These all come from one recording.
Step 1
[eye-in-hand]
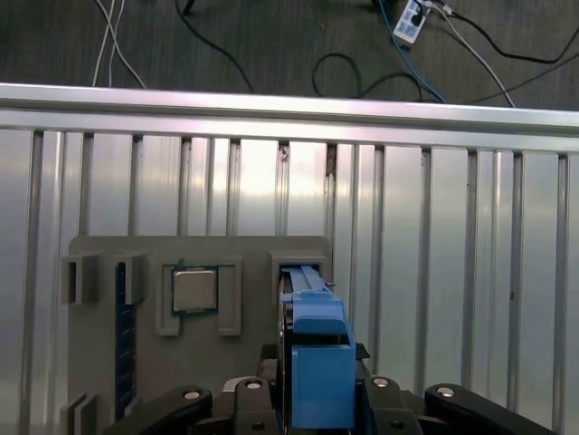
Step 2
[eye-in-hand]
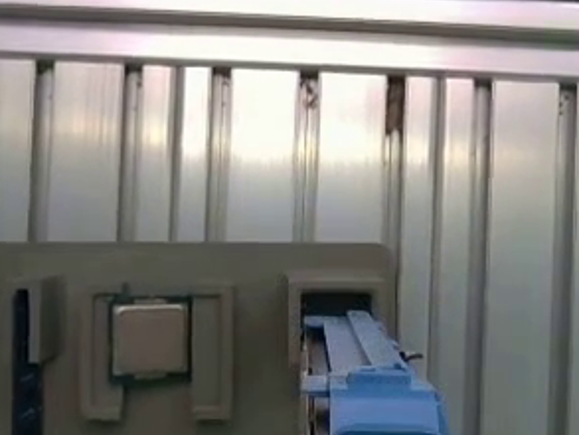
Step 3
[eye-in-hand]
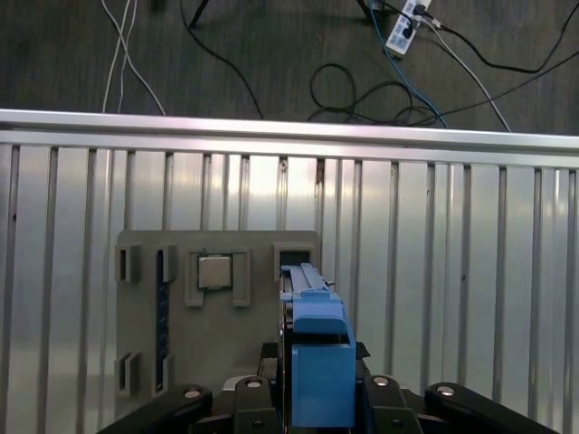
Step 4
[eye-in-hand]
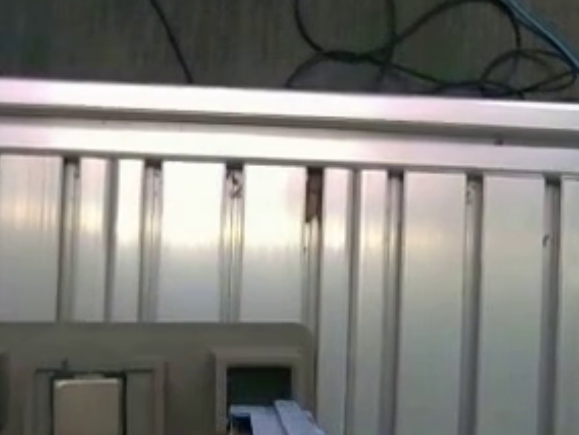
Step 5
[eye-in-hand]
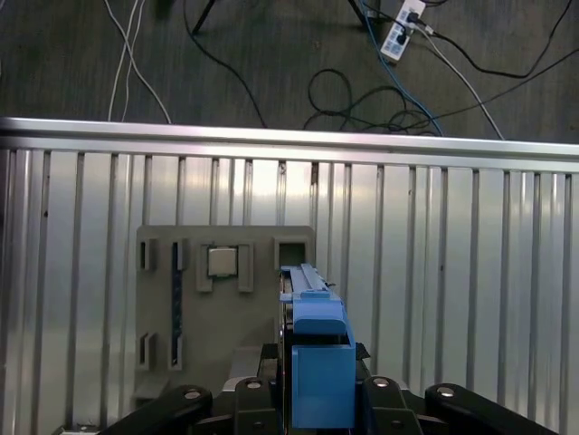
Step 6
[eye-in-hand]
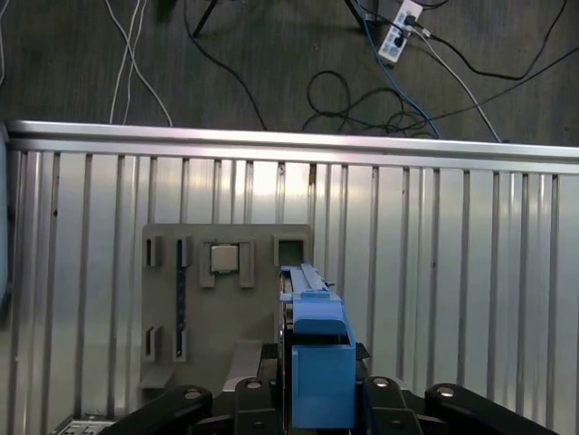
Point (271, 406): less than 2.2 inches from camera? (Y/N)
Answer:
N
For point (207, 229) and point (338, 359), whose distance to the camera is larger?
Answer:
point (207, 229)
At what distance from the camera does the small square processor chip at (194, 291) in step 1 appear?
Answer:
10.7 inches
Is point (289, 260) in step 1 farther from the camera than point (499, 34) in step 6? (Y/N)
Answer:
N
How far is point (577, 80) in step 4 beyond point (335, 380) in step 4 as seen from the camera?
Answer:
36.6 inches
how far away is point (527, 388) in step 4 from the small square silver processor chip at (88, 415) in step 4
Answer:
8.5 inches
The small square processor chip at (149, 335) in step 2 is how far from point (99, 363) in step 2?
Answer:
1.0 inches
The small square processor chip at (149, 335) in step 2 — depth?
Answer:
13.3 inches
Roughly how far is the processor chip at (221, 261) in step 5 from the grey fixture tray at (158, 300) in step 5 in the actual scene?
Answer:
3.5 inches
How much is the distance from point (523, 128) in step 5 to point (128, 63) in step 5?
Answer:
57.8 inches
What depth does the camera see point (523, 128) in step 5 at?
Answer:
52.3 inches
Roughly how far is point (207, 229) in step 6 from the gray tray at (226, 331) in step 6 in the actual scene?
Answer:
4.9 inches
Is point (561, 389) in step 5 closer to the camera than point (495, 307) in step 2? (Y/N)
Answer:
N
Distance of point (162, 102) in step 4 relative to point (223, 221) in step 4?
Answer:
2.6 inches
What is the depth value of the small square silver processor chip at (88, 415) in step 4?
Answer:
14.3 inches
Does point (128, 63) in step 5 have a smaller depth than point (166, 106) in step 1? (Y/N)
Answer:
N
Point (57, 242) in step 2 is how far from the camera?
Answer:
13.7 inches
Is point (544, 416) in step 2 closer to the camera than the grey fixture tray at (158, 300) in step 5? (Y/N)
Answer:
Y
